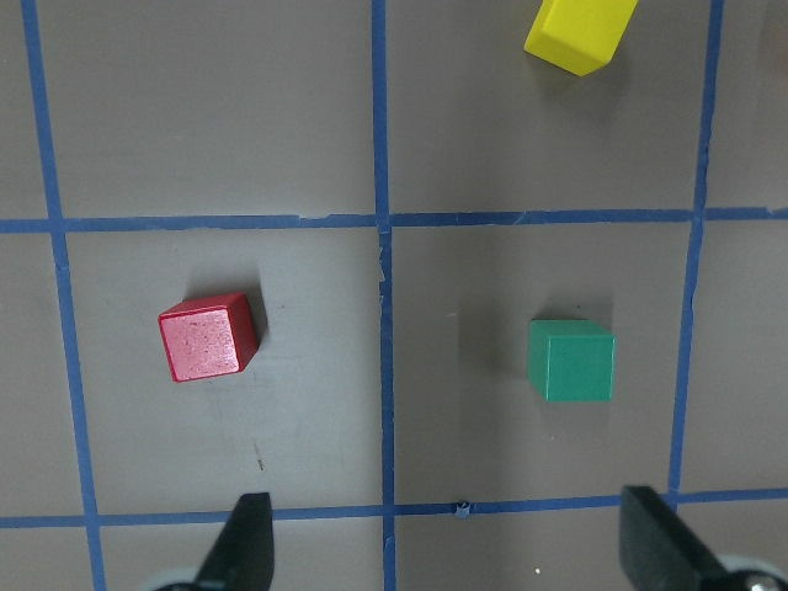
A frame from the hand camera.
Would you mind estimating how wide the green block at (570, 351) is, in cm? 6.3
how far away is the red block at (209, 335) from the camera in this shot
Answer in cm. 38.6
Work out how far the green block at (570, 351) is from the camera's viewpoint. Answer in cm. 40.3
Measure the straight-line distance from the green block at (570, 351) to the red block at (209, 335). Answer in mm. 250
